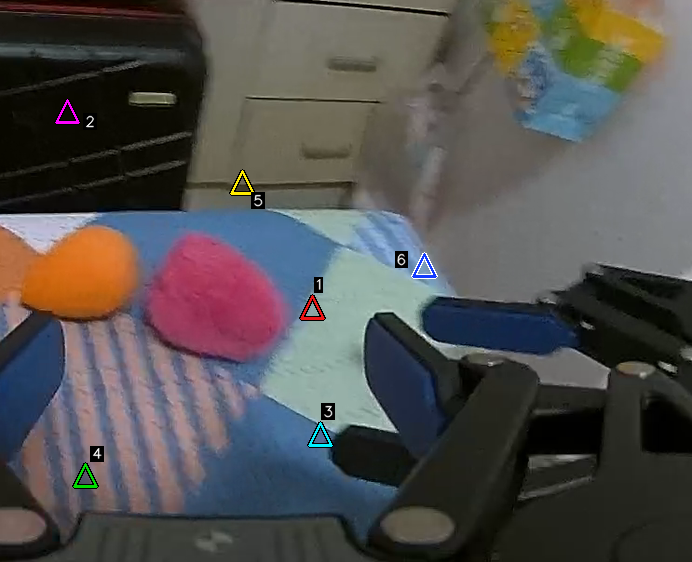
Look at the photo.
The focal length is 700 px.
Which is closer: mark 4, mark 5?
mark 4

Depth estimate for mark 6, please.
0.405 m

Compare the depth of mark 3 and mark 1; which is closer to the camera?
mark 3

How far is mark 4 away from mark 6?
0.230 m

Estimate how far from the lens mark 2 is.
0.750 m

